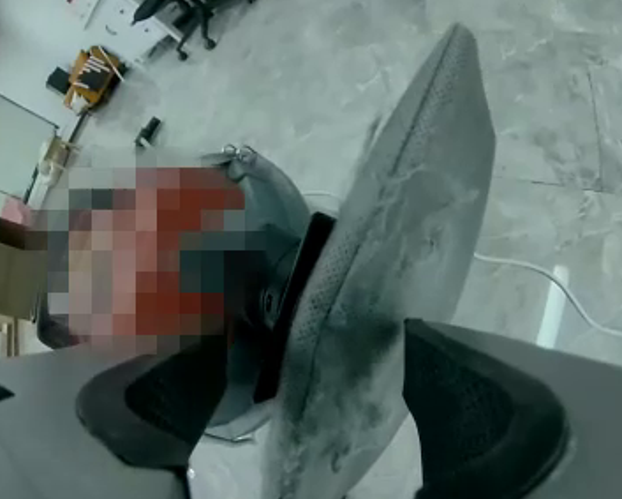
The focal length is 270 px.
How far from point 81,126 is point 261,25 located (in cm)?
519.2

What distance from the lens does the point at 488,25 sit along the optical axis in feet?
1.45

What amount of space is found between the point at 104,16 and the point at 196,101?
154.8cm

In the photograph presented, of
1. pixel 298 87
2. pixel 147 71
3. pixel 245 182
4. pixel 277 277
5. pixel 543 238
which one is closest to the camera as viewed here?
pixel 277 277

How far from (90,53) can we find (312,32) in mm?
3830

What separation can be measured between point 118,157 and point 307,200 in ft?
5.53

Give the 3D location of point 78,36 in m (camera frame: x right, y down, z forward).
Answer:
(-3.275, -2.754, 2.148)

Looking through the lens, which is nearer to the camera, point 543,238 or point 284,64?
point 543,238

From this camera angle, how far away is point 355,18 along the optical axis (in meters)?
0.68

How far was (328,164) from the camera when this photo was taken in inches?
24.65

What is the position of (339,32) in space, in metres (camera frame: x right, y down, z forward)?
(0.101, -0.722, 0.702)

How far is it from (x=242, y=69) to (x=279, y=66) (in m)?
0.25

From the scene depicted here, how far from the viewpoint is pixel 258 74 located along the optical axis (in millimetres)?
887

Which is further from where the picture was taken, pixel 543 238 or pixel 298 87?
pixel 298 87

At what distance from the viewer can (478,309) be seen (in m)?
0.41

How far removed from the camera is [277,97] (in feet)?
2.58

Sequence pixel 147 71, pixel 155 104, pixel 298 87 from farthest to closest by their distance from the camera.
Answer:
pixel 147 71, pixel 155 104, pixel 298 87

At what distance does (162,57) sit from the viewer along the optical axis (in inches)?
71.57

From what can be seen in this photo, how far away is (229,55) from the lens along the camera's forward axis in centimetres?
106.9

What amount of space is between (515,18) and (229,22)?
61.57 inches

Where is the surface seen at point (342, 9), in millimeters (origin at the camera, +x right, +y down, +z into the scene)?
(125, -867, 721)

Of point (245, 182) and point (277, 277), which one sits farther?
point (245, 182)

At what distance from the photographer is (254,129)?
81.0cm
